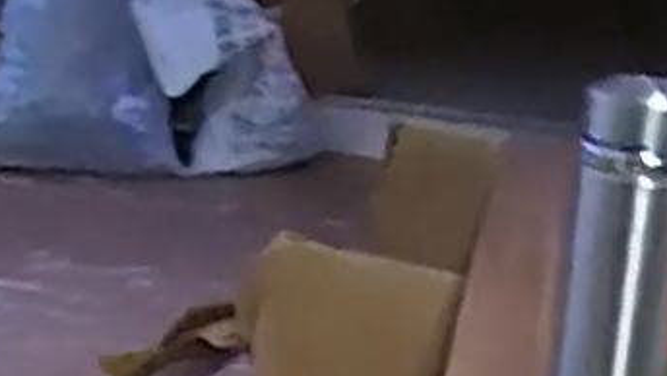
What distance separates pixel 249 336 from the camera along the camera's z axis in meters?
1.628

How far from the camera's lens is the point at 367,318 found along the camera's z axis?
150.7 centimetres

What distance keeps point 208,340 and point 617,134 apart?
0.998 meters

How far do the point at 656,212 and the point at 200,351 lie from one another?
1.036 m

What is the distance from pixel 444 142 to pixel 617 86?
1.037 meters

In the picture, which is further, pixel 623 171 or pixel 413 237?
pixel 413 237

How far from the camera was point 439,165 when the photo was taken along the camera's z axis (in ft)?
5.647

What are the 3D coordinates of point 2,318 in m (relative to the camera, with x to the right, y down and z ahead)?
(-0.688, 0.273, 2.885)

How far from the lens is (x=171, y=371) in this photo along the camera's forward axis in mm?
1721

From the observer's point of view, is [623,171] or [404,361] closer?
[623,171]

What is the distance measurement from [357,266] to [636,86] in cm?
82.6

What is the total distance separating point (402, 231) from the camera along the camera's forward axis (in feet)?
5.664

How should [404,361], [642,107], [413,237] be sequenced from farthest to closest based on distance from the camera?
[413,237], [404,361], [642,107]

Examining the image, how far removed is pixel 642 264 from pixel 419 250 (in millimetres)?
1037

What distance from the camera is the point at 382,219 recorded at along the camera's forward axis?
69.08 inches

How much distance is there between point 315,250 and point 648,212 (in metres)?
0.852

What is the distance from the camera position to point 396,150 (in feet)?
5.896

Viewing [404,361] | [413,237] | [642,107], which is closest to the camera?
[642,107]

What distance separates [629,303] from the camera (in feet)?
2.331

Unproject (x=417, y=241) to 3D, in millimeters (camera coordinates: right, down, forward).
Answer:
(108, 68, 1737)

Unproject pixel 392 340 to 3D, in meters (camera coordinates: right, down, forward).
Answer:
(0.065, 0.168, 1.498)

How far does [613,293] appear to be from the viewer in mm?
710
